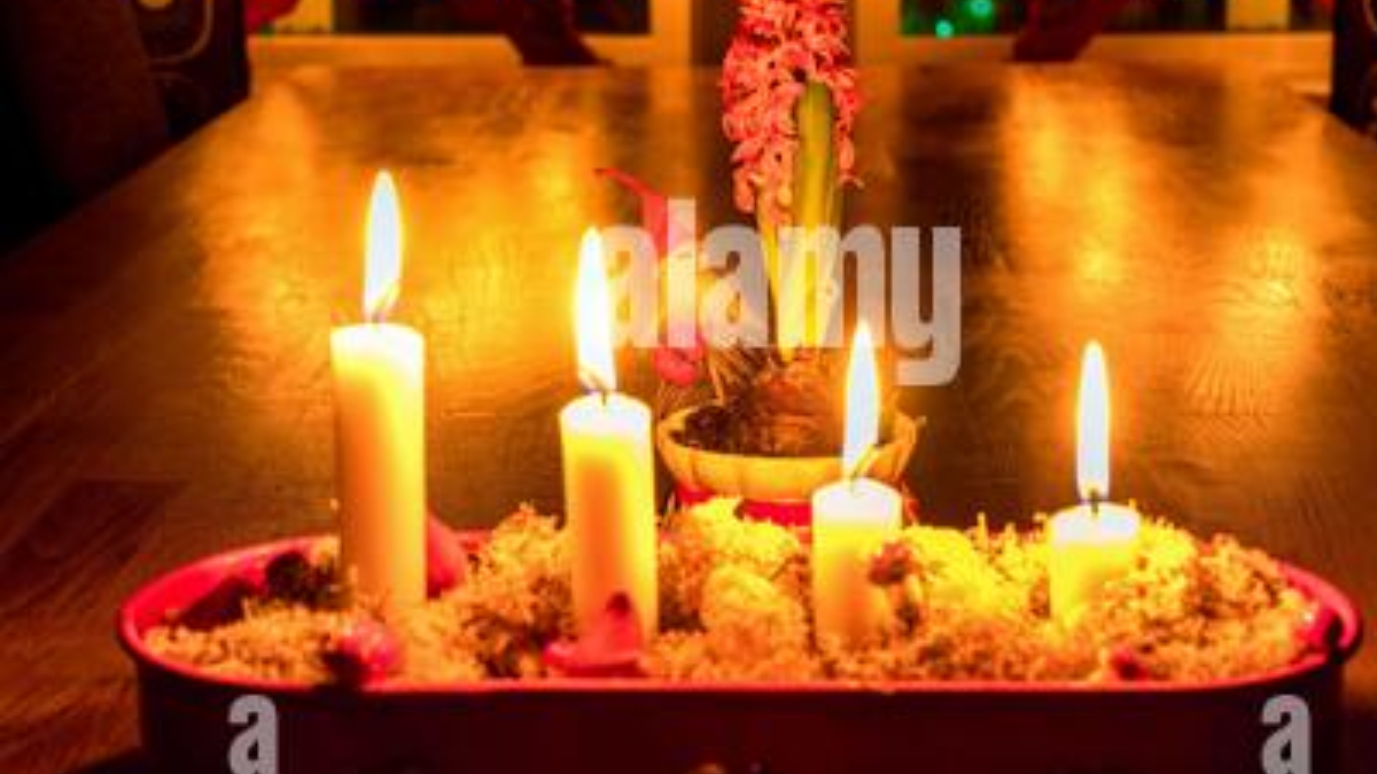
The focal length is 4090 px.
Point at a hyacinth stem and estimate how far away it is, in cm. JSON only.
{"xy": [810, 221], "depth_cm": 142.7}
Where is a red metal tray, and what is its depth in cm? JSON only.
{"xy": [738, 737], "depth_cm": 120.8}
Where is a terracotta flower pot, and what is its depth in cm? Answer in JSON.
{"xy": [772, 473], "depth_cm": 144.6}
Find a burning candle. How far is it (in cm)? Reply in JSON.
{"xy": [380, 424], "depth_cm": 128.0}
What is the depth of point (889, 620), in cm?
125.0
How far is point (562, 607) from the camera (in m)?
1.29
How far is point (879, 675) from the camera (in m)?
1.22
